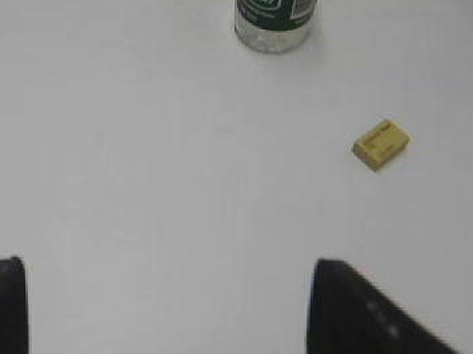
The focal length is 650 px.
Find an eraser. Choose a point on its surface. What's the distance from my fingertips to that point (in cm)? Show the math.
Where the fingertips would meet: pixel (164, 304), depth ~ 12.0 cm
Eraser: pixel (381, 144), depth ~ 43.5 cm
Ahead = object depth - fingertip depth = 43.5 - 12.0 = 31.5 cm
Right of the fingertips ~ 15.0 cm
Down from the fingertips ~ -2.3 cm
Straight-line distance = sqrt(ahead**2 + right**2 + down**2) = sqrt(31.5**2 + 15.0**2 + (-2.3)**2) = 35.0 cm
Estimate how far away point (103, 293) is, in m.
0.384
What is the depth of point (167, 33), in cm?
50.8
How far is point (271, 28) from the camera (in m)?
0.474
